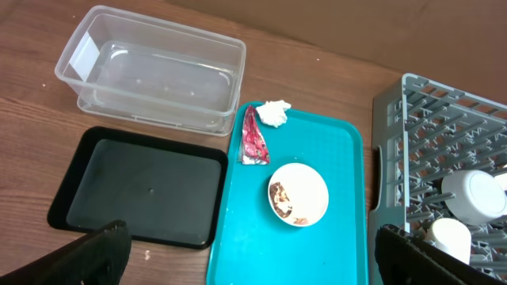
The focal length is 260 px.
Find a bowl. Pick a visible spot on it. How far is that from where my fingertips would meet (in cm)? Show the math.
Where the fingertips would meet: pixel (251, 234), depth ≈ 9.5 cm
Bowl: pixel (298, 194), depth ≈ 51.7 cm
Ahead = object depth - fingertip depth = 51.7 - 9.5 = 42.2 cm
Right of the fingertips ≈ 8.9 cm
Down from the fingertips ≈ 6.9 cm
Total distance = √(ahead² + right² + down²) = √(42.2² + 8.9² + 6.9²) = 43.7 cm
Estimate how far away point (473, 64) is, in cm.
67.4
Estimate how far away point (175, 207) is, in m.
0.476
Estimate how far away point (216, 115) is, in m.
0.471
